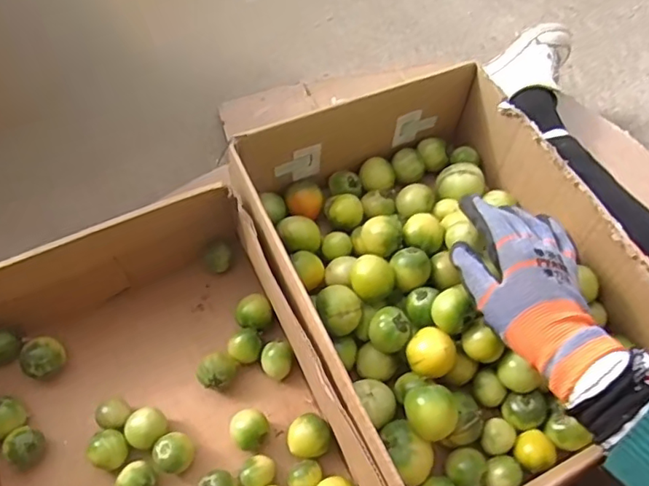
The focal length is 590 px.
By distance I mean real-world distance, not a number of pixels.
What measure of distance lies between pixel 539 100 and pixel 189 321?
1.478 ft

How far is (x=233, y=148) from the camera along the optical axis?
0.505 meters

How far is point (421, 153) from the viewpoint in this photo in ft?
2.070

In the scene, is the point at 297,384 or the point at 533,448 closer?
the point at 533,448

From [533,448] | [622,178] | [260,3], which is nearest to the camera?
[533,448]

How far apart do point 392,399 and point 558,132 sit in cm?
35.5

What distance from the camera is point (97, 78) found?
80.7cm

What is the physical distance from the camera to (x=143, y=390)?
0.521 meters

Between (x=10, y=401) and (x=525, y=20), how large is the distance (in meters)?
0.910

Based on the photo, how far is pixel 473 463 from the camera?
0.458 meters

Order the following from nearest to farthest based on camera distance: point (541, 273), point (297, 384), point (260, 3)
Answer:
point (541, 273) < point (297, 384) < point (260, 3)

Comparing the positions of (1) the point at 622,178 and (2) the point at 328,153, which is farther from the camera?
(1) the point at 622,178

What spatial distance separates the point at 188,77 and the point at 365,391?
569 mm

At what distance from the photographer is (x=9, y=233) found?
0.737 metres

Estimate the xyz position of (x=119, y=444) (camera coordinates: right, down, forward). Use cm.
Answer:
(-16.4, 16.1, 47.1)

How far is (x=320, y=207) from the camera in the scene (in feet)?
1.892

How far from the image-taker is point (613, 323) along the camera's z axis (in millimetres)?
521

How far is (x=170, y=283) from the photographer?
56.9 centimetres

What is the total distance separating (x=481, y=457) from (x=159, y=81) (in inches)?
25.81

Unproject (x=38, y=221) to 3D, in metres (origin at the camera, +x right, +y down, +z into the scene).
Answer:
(-0.365, -0.027, 0.750)

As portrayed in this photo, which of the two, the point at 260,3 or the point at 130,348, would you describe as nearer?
the point at 130,348

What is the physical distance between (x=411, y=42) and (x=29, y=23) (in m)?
0.545

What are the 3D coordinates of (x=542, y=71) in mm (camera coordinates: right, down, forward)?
(253, -200, 679)
